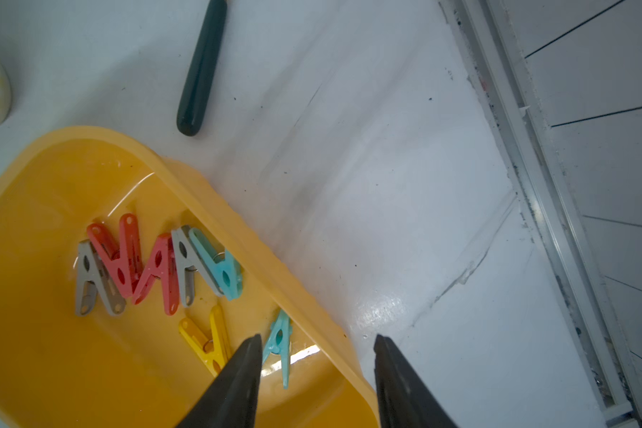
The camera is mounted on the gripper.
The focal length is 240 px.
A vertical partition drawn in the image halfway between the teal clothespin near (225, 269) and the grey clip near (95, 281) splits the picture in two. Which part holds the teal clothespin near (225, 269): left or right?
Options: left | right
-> right
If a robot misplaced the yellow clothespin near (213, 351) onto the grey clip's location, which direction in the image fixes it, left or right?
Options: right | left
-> right
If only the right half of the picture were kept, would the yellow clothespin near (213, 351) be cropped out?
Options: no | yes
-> yes
